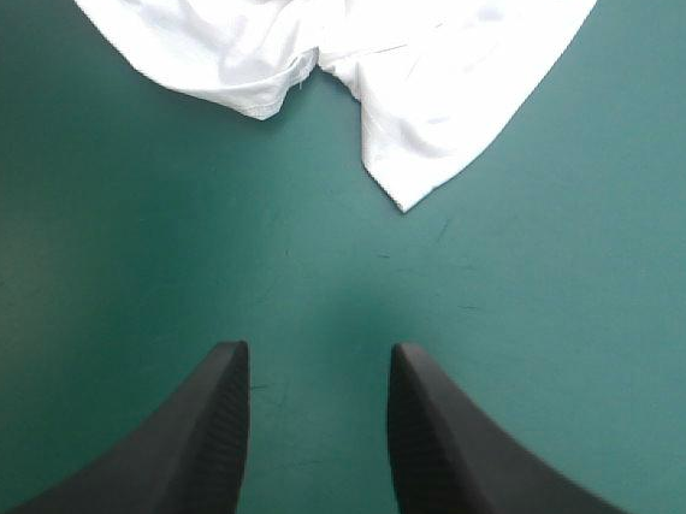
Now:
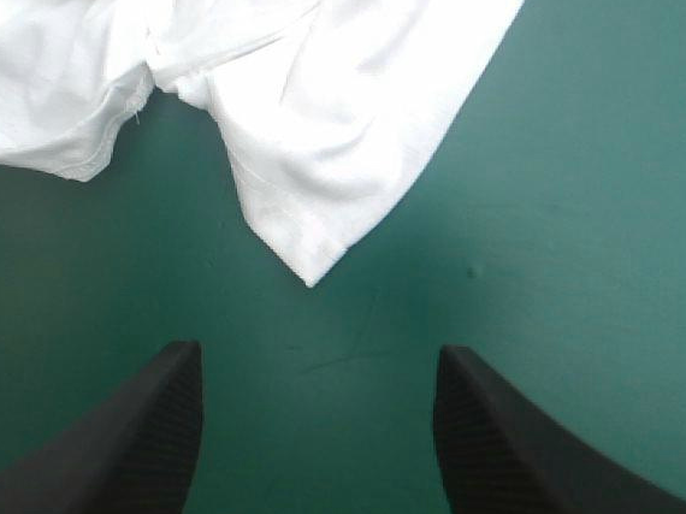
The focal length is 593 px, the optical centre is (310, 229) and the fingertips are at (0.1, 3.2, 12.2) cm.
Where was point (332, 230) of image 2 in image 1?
[423, 176]
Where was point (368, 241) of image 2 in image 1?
[446, 186]
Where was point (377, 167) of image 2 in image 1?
[460, 137]
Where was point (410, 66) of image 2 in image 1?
[495, 70]
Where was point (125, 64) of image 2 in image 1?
[305, 46]
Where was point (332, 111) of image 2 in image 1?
[437, 94]
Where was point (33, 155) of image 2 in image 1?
[236, 93]
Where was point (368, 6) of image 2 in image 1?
[472, 30]
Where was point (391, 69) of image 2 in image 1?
[481, 70]
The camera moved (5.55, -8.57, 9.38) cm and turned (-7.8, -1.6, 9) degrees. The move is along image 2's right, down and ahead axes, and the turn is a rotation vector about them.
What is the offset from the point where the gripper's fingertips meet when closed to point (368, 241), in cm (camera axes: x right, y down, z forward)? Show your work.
In image 1: (446, 186)
Lens distortion: small
With the camera's turn undone = (446, 186) rotated by (7.8, 1.6, -9) degrees = (452, 80)
Shift in y = 80 − 241 = -161 px
Pixels from centre = 80 − 229 = -149 px
Depth = (focal length × move down − pixels from centre × move ahead) / shift = (593 × (-8.57) − (-149) × 9.38) / (-161) = (-5082.01 − (-1397.62)) / (-161) = -3684.39 / (-161) = 22.9 cm
Right of the camera = (x − centre x) × depth / focal length = (368 − 310) × 22.9 / 593 = 2.2 cm
Down from the camera = (y − centre y) × depth / focal length = (241 − 229) × 22.9 / 593 = 0.5 cm
From the fingertips = (right, down, depth) − fingertips = (2.2, 0.5, 22.9) − (0.1, 3.2, 12.2) = (2.1, -2.7, 10.7) cm
If I closed now, would that point be between the fingertips? no
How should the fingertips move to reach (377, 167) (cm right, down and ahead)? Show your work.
In image 1: (460, 137)
Lens distortion: small
With the camera's turn undone = (460, 137) rotated by (7.8, 1.6, -9) degrees = (460, 26)
Shift in y = 26 − 167 = -141 px
Pixels from centre = 26 − 229 = -203 px
Depth = (focal length × move down − pixels from centre × move ahead) / shift = (593 × (-8.57) − (-203) × 9.38) / (-141) = (-5082.01 − (-1904.14)) / (-141) = -3177.87 / (-141) = 22.5 cm
Right of the camera = (x − centre x) × depth / focal length = (377 − 310) × 22.5 / 593 = 2.5 cm
Down from the camera = (y − centre y) × depth / focal length = (167 − 229) × 22.5 / 593 = -2.4 cm
From the fingertips = (right, down, depth) − fingertips = (2.5, -2.4, 22.5) − (0.1, 3.2, 12.2) = (2.4, -5.6, 10.3) cm
If I closed now, would that point be between the fingertips? no
